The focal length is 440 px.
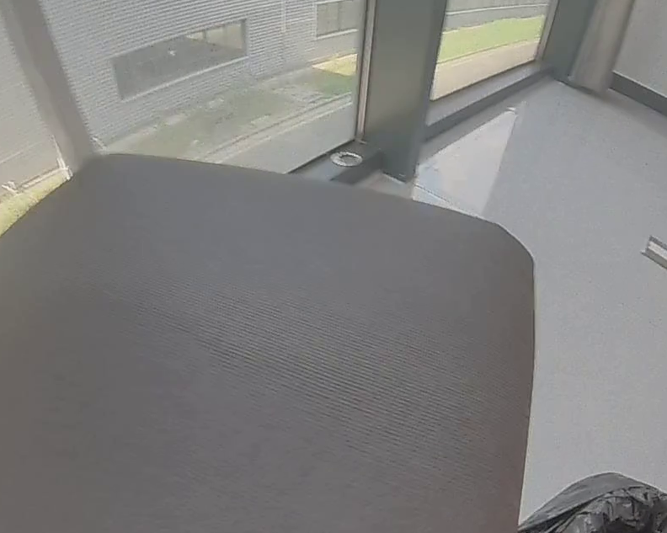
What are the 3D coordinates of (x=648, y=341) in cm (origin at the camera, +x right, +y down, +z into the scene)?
(67.9, 13.4, 81.0)

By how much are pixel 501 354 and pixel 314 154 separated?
928 millimetres

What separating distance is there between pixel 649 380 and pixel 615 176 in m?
0.852

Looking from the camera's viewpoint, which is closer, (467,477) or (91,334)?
(467,477)

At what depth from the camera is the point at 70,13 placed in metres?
0.501

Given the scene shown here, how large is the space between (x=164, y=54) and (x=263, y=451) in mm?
685

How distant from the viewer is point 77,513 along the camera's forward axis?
141 mm

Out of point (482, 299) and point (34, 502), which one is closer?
point (34, 502)

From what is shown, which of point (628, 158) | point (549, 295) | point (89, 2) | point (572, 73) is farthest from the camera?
point (572, 73)

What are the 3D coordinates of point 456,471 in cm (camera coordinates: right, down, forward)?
(5.4, 8.7, 17.0)

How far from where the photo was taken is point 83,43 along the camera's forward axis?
53.9 cm

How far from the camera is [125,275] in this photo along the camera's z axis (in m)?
0.239

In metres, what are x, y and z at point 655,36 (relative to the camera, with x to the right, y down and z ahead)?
(1.561, -1.192, 1.779)

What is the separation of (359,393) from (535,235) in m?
0.980

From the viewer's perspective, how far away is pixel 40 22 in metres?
0.298

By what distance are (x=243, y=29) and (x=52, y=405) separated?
756 millimetres

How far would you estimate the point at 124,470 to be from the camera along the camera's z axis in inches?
6.18

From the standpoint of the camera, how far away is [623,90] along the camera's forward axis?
78.48 inches

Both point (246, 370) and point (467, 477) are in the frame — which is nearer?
point (467, 477)

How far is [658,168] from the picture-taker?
144.5 centimetres

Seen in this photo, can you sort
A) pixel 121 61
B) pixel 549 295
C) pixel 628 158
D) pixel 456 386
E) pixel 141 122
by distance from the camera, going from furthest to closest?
pixel 628 158
pixel 549 295
pixel 141 122
pixel 121 61
pixel 456 386

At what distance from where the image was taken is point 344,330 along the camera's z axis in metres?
0.220

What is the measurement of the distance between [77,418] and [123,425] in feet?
0.081
